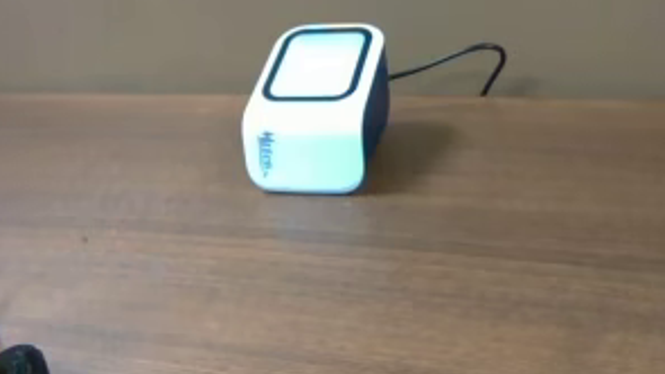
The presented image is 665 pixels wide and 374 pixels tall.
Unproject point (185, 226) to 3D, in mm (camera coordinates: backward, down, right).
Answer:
(-522, 26, -99)

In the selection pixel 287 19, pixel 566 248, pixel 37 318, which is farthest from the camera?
pixel 287 19

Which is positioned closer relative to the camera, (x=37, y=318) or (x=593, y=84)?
(x=37, y=318)

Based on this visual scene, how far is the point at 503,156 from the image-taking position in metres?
0.538

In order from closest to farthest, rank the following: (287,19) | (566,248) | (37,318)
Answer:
(566,248)
(37,318)
(287,19)

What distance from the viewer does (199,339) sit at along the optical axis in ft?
1.363

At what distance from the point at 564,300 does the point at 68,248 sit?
0.329 m

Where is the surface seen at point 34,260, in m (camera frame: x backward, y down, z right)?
(-0.515, 0.047, -0.196)

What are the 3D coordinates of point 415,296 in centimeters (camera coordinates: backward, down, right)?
(-41.4, 6.1, 4.8)

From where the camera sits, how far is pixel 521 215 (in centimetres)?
46.6

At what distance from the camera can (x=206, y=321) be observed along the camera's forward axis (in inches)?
16.86

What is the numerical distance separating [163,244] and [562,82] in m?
0.358

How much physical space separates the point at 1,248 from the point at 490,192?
34.0 centimetres

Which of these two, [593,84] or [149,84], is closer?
[593,84]

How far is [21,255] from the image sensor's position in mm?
520

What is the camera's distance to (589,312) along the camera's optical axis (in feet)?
1.244

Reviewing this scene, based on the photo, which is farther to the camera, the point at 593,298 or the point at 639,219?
the point at 639,219

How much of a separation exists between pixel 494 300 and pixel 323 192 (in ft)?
0.558

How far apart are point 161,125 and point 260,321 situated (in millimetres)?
321

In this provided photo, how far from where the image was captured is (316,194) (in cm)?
53.0

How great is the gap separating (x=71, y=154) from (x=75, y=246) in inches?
6.32

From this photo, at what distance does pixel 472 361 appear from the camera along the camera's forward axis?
36.4cm

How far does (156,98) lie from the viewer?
75.0 cm
